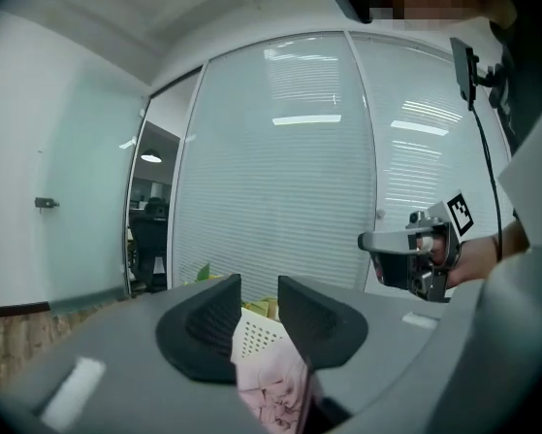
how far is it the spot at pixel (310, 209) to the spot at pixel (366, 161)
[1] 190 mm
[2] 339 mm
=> 2
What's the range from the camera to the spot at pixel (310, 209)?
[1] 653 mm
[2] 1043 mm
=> 1
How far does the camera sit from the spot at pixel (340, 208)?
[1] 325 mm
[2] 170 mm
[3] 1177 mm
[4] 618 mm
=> 4
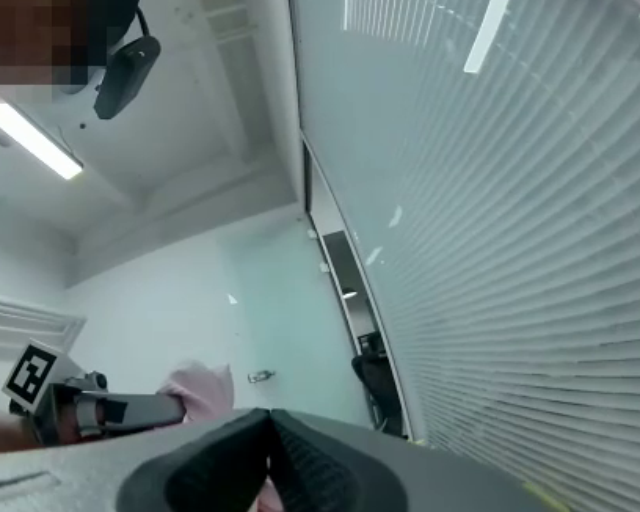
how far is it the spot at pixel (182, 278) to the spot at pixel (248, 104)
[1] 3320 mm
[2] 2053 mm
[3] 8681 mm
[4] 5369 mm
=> 2
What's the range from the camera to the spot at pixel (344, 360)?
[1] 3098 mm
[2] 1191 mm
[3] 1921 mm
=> 3
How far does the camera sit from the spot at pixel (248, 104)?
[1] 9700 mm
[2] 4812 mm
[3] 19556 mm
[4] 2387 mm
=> 4
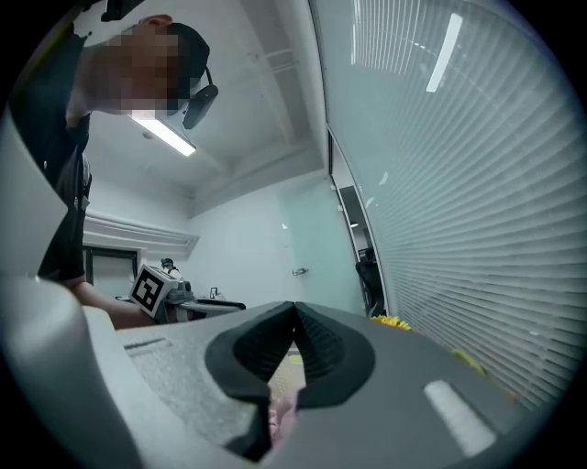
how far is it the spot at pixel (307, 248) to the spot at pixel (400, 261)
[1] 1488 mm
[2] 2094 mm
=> 1
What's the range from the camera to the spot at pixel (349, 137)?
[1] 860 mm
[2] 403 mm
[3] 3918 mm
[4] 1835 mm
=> 1
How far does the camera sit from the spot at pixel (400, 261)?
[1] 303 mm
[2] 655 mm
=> 2
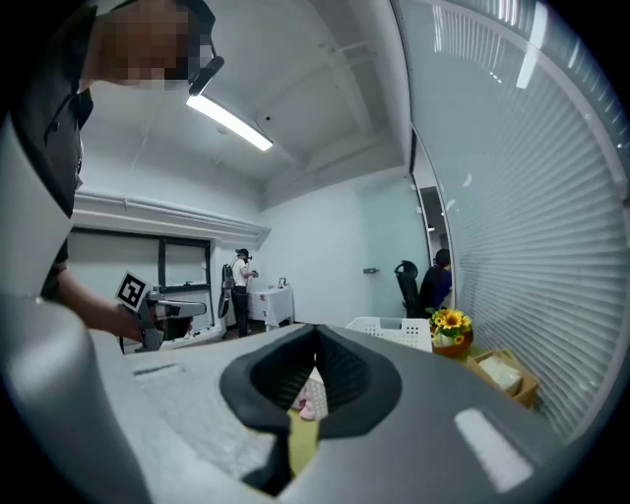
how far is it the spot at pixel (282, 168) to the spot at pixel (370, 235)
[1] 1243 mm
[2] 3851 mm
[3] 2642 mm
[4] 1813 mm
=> 3
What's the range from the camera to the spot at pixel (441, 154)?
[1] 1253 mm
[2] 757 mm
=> 2
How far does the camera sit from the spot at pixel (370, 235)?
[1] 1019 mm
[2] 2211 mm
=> 2
